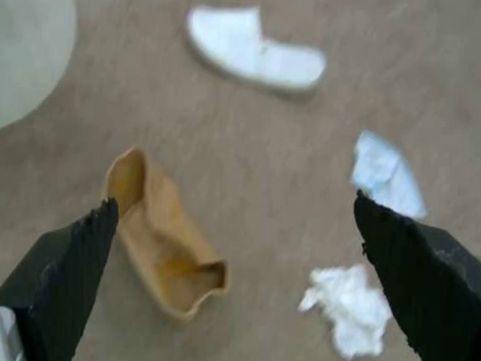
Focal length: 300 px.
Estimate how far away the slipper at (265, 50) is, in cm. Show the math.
True size ≈ 24.9 cm
Edge pixels: (188, 16), (322, 75)
Size in the image = √((322 − 188)² + (75 − 16)²) = 146 px
Distance = focal length × true size / size in the image = 300 × 24.9 / 146 = 51.2 cm
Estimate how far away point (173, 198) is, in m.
0.382
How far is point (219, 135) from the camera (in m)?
0.482
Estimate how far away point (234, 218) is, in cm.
43.6
